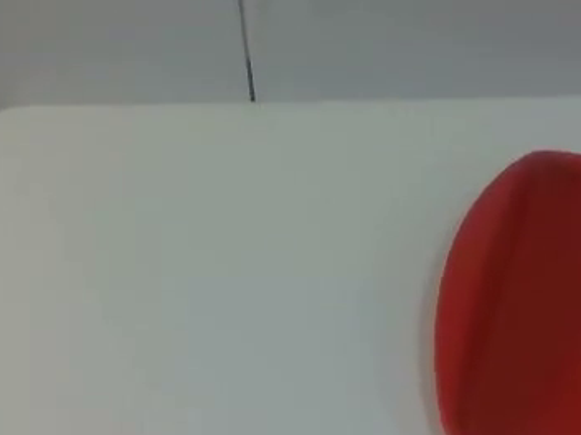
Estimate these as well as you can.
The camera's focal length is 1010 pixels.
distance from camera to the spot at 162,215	688 mm
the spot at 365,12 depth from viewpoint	718 mm
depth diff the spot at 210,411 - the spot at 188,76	-195 mm
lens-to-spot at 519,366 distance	573 mm
